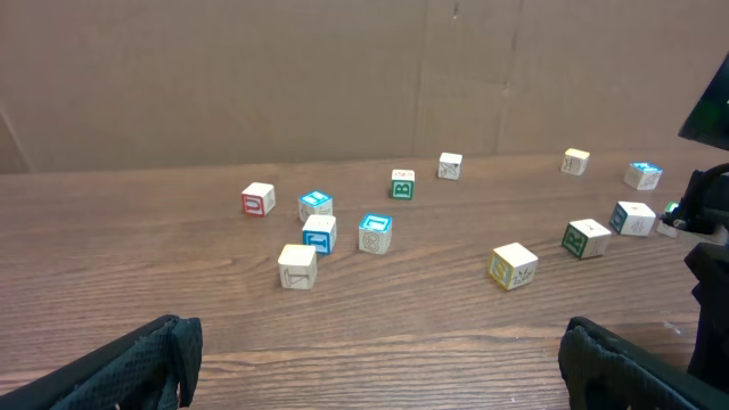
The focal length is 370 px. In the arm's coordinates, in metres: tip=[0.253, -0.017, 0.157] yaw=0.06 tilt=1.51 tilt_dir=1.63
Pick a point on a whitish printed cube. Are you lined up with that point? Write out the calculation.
Whitish printed cube: pixel (513, 265)
Spot straight below the gripper: below the picture
Offset right in the picture: about 0.138 m
Offset up in the picture: about 0.202 m
Picture right, in the arm's axes = (cos(yaw), sin(yaw)) = (cos(0.06), sin(0.06)) = (0.998, 0.060)
Picture up, in the arm's axes = (-sin(yaw), cos(yaw)) = (-0.060, 0.998)
Move = offset right * picture right + offset up * picture up = 0.138 * (0.998, 0.060) + 0.202 * (-0.060, 0.998) = (0.126, 0.210) m
Goal = tip + move = (0.253, -0.017) + (0.126, 0.210) = (0.379, 0.193) m
Distance to move = sqrt(0.126^2 + 0.210^2) = 0.245 m
Lined up (within 0.02 m)? 0.245 >= 0.02, so no
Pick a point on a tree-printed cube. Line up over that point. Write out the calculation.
Tree-printed cube: pixel (586, 239)
Spot straight below the gripper: below the picture
Offset right in the picture: about 0.233 m
Offset up in the picture: about 0.251 m
Picture right, in the arm's axes = (cos(yaw), sin(yaw)) = (cos(0.06), sin(0.06)) = (0.998, 0.060)
Picture up, in the arm's axes = (-sin(yaw), cos(yaw)) = (-0.060, 0.998)
Move = offset right * picture right + offset up * picture up = 0.233 * (0.998, 0.060) + 0.251 * (-0.060, 0.998) = (0.217, 0.264) m
Goal = tip + move = (0.253, -0.017) + (0.217, 0.264) = (0.470, 0.247) m
Distance to move = sqrt(0.217^2 + 0.264^2) = 0.342 m
Lined up before moving (within 0.02 m)? 0.342 >= 0.02, so no
